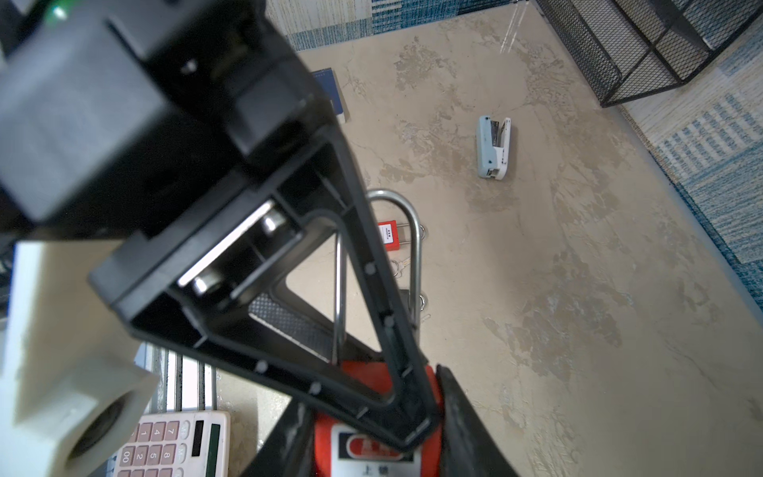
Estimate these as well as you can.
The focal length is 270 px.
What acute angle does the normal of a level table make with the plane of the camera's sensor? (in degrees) 69
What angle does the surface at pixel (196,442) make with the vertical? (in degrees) 82
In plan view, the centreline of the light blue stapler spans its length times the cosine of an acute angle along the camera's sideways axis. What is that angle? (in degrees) 85
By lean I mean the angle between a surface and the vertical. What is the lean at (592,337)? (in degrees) 90
